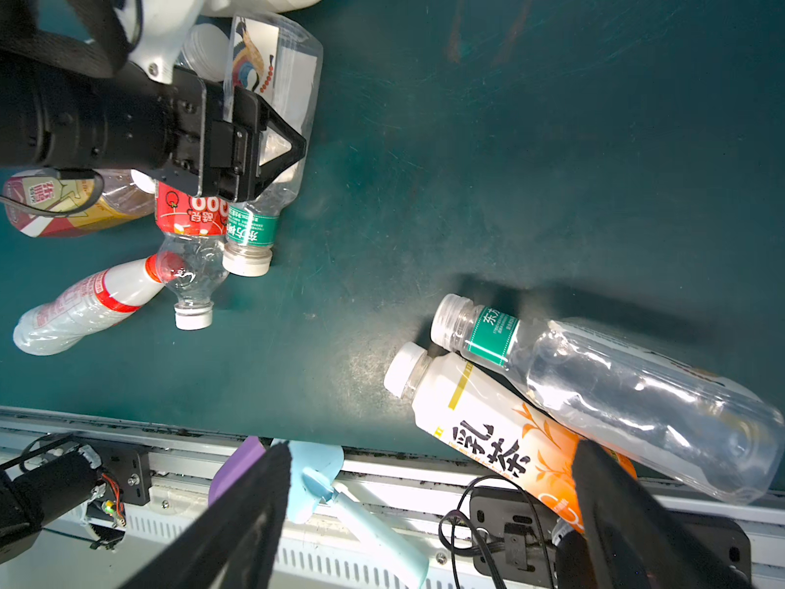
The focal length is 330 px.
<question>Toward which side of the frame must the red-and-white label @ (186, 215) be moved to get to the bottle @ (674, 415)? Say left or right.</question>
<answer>Right.</answer>
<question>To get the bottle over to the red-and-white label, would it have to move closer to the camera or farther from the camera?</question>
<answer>Farther.</answer>
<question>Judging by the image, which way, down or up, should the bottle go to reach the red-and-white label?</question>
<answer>Up.</answer>
